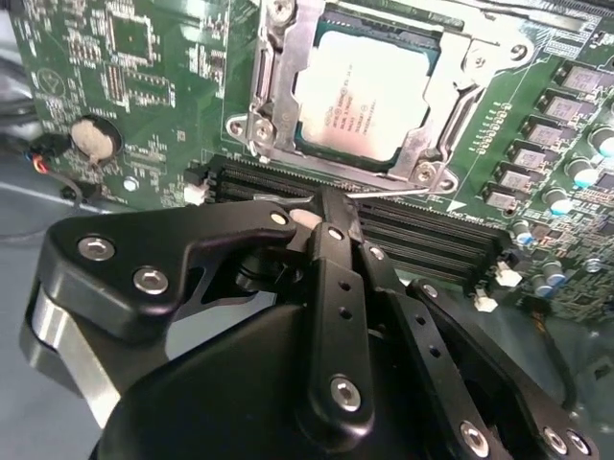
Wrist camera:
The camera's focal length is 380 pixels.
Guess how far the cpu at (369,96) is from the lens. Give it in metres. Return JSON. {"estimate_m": 0.14}
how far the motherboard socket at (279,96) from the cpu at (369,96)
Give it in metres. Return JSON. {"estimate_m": 0.03}
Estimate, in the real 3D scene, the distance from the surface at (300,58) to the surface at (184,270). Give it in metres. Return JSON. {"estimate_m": 0.09}
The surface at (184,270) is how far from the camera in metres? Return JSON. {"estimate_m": 0.08}
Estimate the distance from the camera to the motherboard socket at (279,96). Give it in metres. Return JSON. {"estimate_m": 0.15}
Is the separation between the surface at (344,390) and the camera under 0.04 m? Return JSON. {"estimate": false}
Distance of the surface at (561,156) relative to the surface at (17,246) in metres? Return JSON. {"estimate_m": 0.24}
